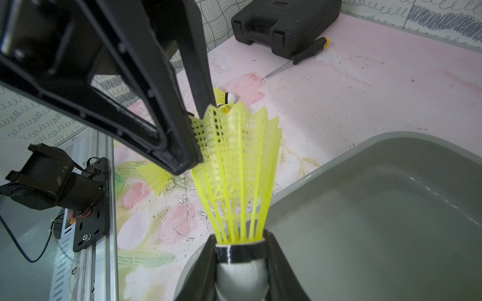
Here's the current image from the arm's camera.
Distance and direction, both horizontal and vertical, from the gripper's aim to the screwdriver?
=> 0.179 metres right, then 0.112 metres up
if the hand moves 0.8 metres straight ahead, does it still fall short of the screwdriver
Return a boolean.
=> False
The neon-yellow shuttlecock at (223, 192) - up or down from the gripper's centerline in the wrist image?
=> Up
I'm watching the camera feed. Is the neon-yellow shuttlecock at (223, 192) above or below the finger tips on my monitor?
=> Above
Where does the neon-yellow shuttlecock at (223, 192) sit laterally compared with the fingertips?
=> 0.008 metres left
